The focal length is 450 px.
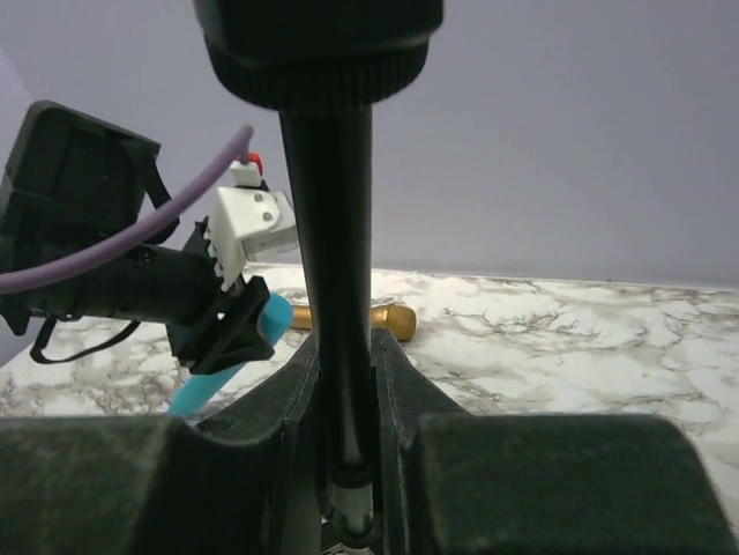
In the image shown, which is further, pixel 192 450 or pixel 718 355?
pixel 718 355

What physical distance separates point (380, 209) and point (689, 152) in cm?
39.7

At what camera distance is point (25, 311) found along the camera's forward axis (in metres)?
0.266

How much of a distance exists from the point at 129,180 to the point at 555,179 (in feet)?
1.633

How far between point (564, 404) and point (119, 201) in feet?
1.484

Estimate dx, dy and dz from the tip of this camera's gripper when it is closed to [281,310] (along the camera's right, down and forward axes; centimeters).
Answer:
(-7.9, 0.9, 27.4)

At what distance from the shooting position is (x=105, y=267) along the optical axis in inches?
11.17

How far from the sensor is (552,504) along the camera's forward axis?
30 millimetres

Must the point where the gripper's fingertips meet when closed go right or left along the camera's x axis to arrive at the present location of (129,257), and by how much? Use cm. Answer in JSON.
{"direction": "left", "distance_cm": 15.4}

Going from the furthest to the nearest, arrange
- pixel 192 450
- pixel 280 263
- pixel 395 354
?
pixel 280 263, pixel 395 354, pixel 192 450

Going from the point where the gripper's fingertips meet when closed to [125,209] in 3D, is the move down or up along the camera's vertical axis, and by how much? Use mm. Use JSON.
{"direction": "up", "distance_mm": 63}

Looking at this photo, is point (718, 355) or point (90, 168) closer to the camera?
point (90, 168)

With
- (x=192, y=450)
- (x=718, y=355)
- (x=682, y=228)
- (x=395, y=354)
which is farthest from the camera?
(x=682, y=228)

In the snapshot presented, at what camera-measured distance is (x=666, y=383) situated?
482mm

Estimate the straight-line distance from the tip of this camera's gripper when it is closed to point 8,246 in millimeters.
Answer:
221

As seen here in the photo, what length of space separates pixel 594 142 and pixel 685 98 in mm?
97

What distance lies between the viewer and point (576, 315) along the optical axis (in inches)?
23.18

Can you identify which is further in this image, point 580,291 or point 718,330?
point 580,291

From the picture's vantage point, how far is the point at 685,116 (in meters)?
0.498

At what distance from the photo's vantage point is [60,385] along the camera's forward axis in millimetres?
631

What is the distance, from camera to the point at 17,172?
0.248m

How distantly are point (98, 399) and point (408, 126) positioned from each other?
1.800 feet

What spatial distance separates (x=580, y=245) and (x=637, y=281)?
0.312 ft

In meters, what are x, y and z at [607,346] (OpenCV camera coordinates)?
(0.281, 0.079, 0.538)

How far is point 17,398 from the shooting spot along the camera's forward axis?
2.049 ft

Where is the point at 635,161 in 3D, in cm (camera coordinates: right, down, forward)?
(31.7, -14.3, 54.1)

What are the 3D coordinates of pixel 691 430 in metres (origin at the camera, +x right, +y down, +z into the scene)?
(0.308, 0.146, 0.434)
